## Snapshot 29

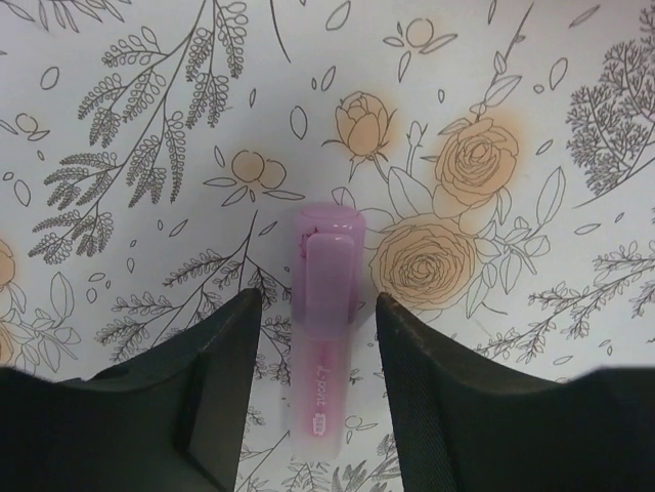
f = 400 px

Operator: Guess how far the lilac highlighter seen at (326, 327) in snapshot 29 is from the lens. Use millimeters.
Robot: 136 millimetres
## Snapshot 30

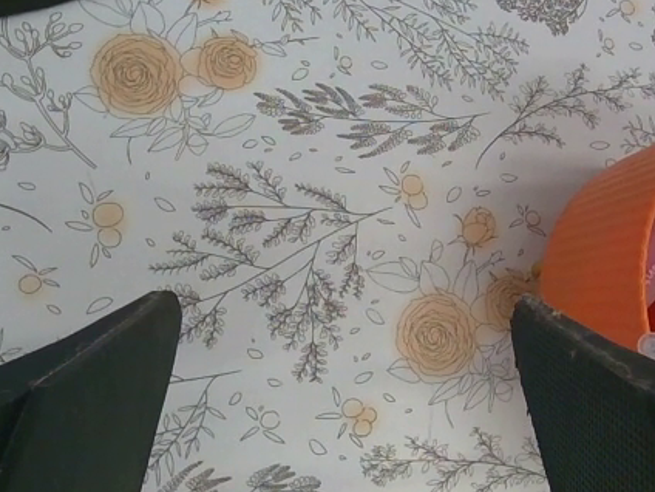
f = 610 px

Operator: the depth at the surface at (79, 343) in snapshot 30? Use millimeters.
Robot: 109 millimetres
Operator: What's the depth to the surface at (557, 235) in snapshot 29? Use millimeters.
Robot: 143 millimetres
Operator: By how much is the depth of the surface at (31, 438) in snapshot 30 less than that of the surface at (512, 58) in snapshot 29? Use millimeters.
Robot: 32 millimetres
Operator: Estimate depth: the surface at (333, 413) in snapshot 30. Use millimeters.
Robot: 270 millimetres
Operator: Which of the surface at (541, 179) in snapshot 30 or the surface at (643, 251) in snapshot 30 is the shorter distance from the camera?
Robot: the surface at (643, 251) in snapshot 30
